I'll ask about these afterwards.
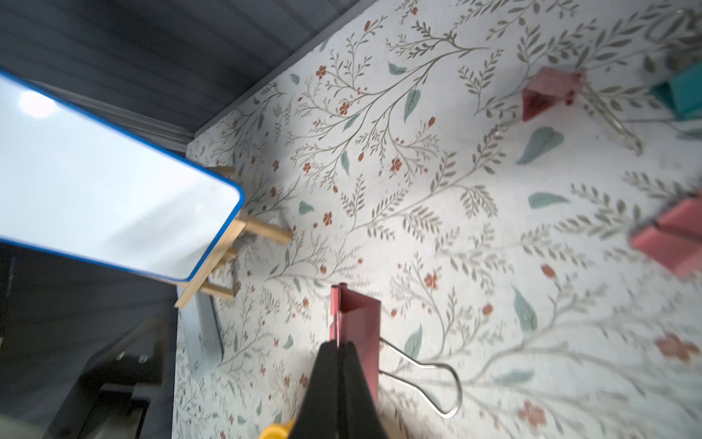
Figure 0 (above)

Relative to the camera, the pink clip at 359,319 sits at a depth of 9.8 cm.
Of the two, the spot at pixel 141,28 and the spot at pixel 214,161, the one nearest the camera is the spot at pixel 141,28.
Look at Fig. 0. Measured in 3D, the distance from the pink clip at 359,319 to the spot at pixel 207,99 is 59.9 cm.
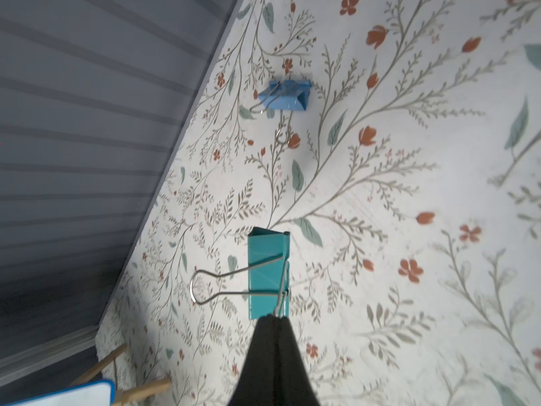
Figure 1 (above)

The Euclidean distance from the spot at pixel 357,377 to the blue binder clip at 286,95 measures 25.0 cm.
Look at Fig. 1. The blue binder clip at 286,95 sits 21.5 cm from the camera.
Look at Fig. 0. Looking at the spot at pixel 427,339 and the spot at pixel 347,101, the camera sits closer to the spot at pixel 427,339.
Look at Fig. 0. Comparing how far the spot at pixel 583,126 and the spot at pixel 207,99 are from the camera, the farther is the spot at pixel 207,99.
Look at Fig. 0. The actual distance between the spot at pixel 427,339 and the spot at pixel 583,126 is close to 19.4 cm.
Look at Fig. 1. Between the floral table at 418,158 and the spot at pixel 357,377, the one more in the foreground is the floral table at 418,158.
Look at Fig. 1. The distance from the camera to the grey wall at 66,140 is 31.7 cm.
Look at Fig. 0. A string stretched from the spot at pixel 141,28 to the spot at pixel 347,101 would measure 33.5 cm.
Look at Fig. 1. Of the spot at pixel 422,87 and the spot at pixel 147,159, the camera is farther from the spot at pixel 147,159.
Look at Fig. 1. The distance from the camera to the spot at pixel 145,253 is 48.1 cm.
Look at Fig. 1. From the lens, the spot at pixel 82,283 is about 57.1 cm away.
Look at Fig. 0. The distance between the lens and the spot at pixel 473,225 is 20.9 cm.
